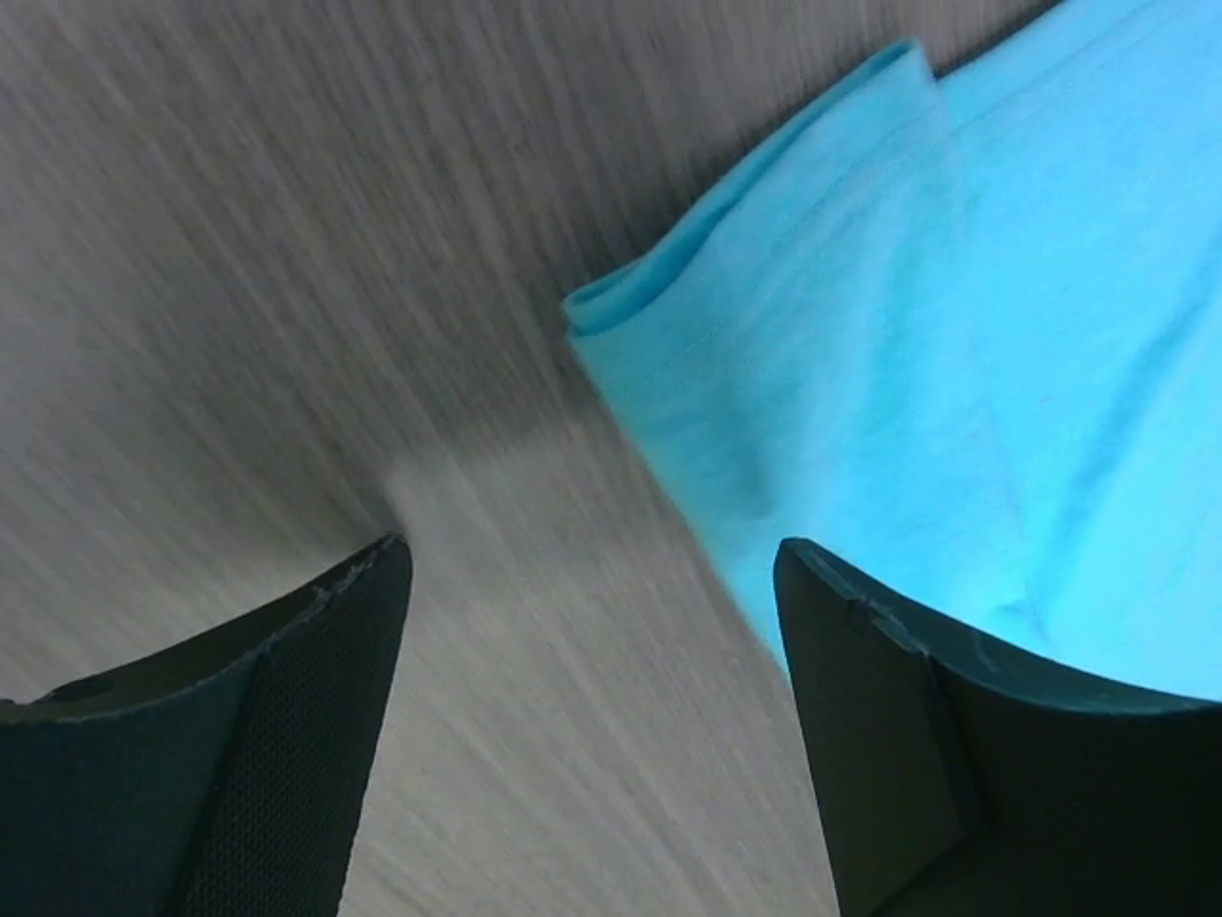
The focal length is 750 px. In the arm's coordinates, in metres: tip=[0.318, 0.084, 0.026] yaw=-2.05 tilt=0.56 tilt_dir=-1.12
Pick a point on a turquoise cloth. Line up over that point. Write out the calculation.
Turquoise cloth: pixel (913, 348)
Spot straight below the gripper: (572, 519)
Gap right in the picture: about 0.082 m
Gap up in the picture: about 0.031 m
Picture right, in the arm's axes = (cos(yaw), sin(yaw)) = (cos(-2.05), sin(-2.05)) = (-0.461, -0.887)
Picture up, in the arm's axes = (-sin(yaw), cos(yaw)) = (0.887, -0.461)
Move = gap right * picture right + gap up * picture up = 0.082 * (-0.461, -0.887) + 0.031 * (0.887, -0.461) = (-0.010, -0.087) m
Target = tip + move = (0.318, 0.084) + (-0.010, -0.087) = (0.308, -0.003) m
Distance to move = sqrt((-0.010)^2 + (-0.087)^2) = 0.088 m
Lined up before the move (within 0.02 m)? 0.088 >= 0.02, so no
